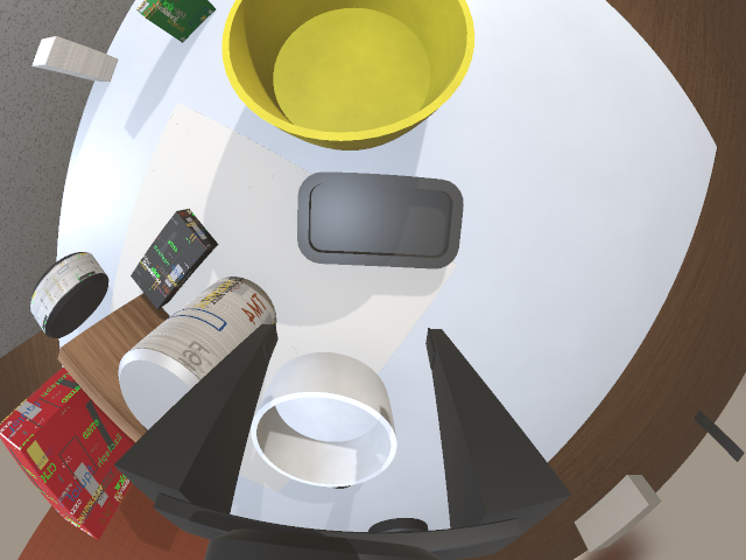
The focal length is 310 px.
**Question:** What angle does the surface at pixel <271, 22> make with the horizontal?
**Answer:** 87°

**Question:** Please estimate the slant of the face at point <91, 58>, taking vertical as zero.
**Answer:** 0°

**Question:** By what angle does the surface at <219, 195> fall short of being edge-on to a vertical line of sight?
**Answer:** 90°

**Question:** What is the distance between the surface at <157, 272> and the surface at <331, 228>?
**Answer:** 0.144 m

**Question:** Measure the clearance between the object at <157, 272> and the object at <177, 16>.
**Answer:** 0.145 m

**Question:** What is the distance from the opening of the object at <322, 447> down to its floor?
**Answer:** 0.052 m

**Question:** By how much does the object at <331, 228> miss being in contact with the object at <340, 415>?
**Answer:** 0.078 m

